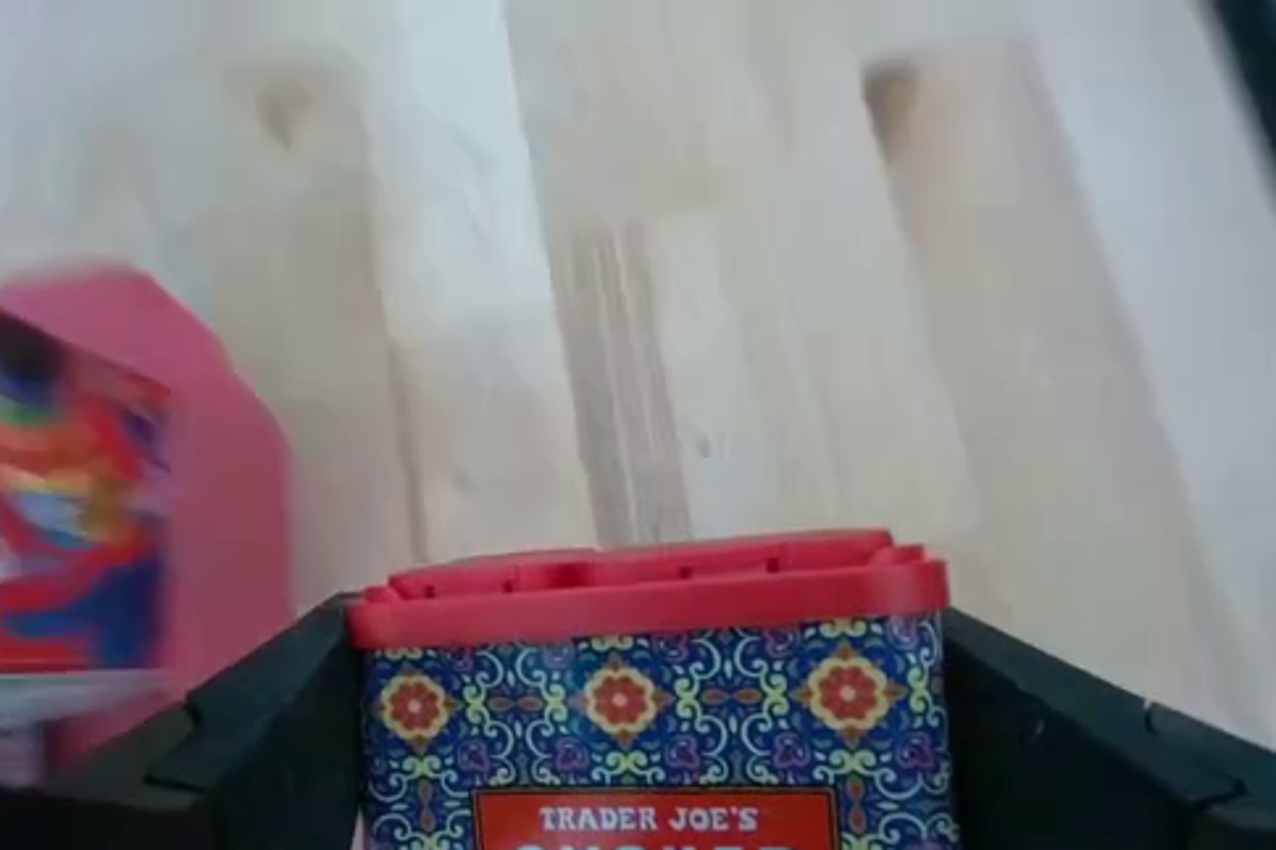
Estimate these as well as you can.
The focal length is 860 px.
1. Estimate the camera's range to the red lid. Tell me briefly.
Roughly 8.3 centimeters from the viewpoint.
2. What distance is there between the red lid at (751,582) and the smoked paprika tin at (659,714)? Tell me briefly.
I'd say 1.6 centimeters.
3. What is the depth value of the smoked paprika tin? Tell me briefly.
Maybe 8.4 centimeters.
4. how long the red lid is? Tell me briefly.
Estimated 6.0 centimeters.
